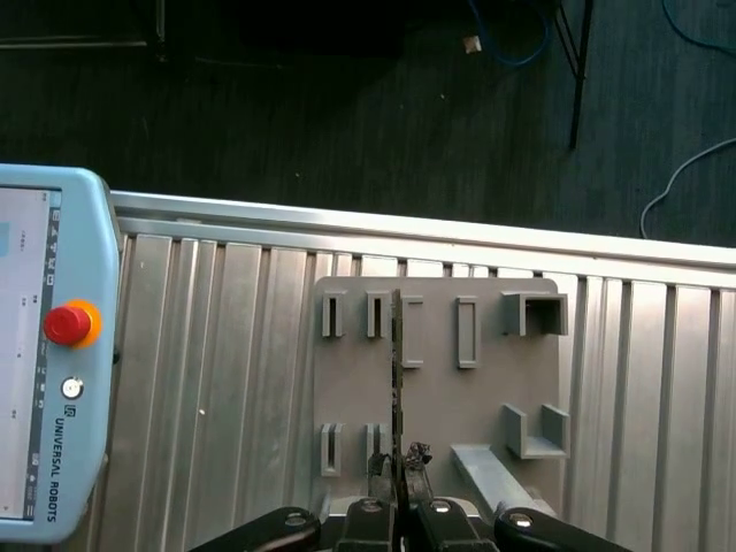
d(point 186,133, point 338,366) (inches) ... 41
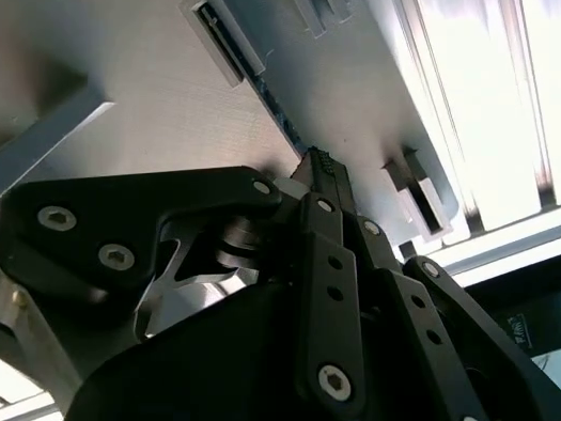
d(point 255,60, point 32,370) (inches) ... 5
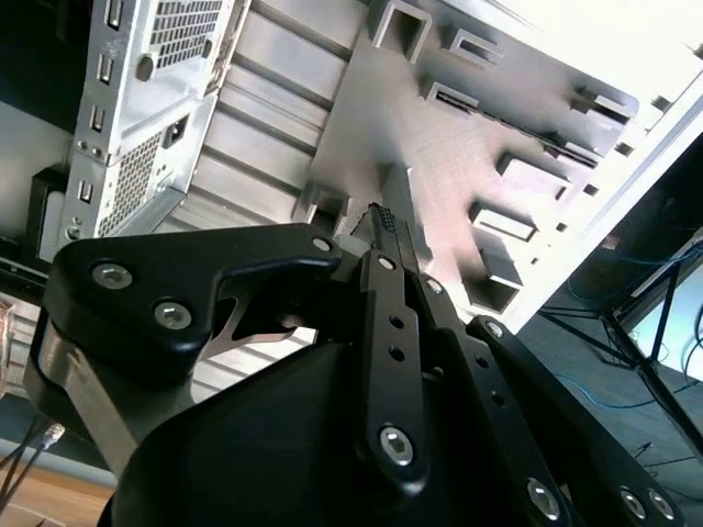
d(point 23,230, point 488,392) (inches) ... 10
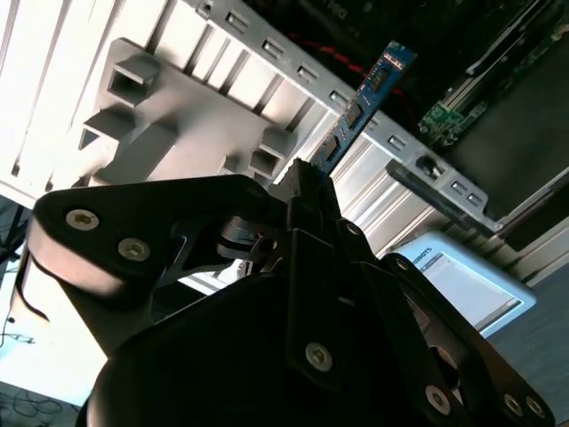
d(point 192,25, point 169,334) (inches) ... 13
